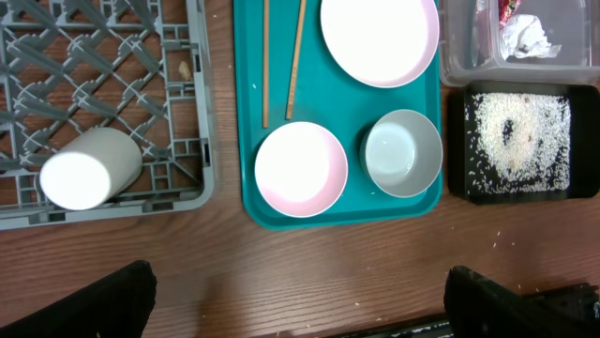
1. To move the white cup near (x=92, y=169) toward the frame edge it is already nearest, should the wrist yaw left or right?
Right
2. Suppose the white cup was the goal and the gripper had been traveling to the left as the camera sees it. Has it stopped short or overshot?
Stopped short
